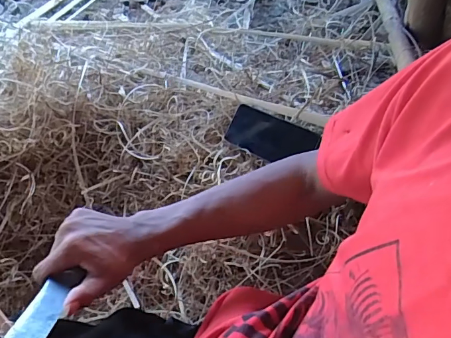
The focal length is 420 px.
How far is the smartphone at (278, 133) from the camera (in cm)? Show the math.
Edges: (234, 114), (318, 147)
Actual size parallel to the image plane ≈ 16.2 cm
Apparent size = √((318 - 234)² + (147 - 114)²) = 90 px
Distance = focal length · actual size / apparent size = 420 · 16.2 / 90 = 75.6 cm
